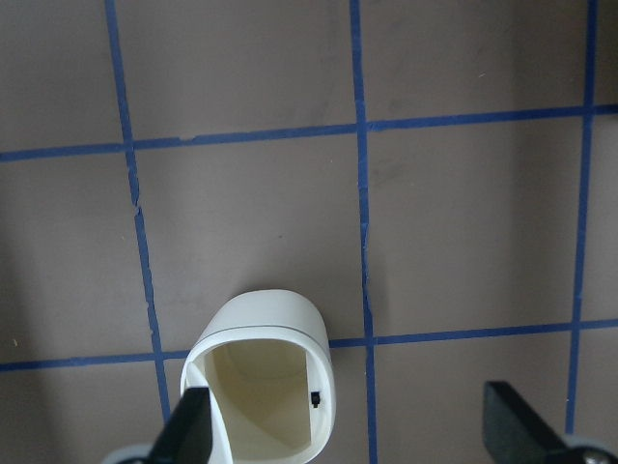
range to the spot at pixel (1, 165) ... 18.5 inches
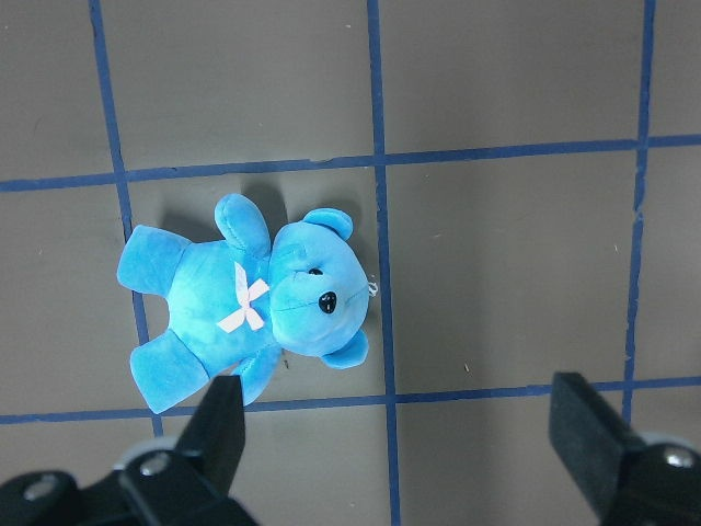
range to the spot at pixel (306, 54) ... 17.7 inches
